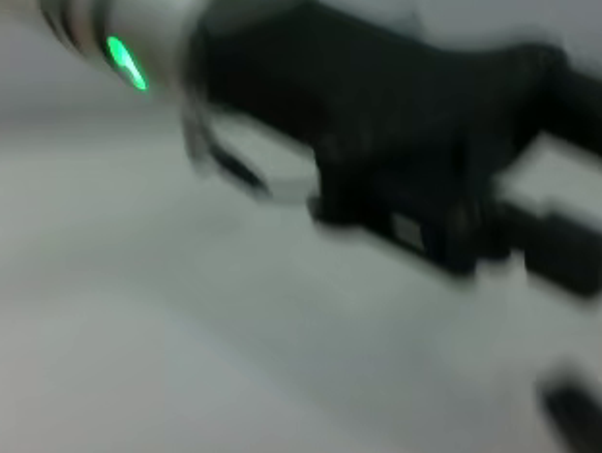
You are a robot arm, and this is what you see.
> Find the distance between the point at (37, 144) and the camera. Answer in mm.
It's roughly 742 mm from the lens.
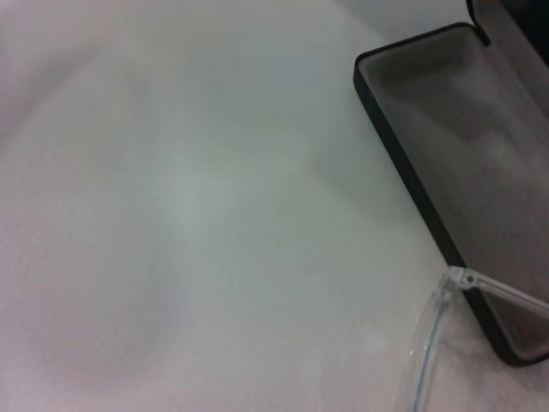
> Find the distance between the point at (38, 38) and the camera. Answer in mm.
It's roughly 313 mm from the lens.
